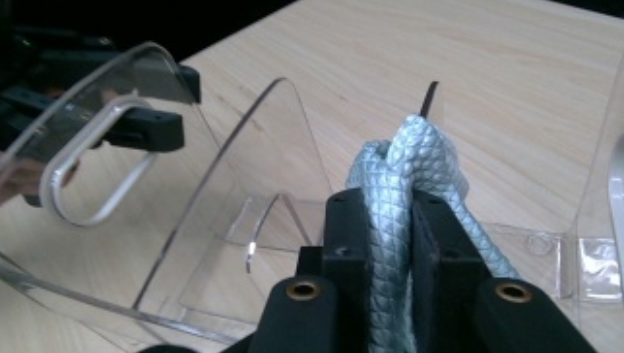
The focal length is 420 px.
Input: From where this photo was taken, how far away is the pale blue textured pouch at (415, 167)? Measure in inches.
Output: Close to 4.5 inches.
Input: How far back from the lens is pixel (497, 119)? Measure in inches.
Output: About 13.5 inches from the camera.
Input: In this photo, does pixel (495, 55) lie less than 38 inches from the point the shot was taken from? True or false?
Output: true
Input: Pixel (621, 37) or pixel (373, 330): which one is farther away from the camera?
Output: Pixel (621, 37) sits farther back.
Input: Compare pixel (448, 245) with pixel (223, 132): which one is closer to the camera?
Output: Closer: pixel (448, 245)
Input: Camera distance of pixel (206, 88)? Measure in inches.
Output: Estimated at 19.1 inches.
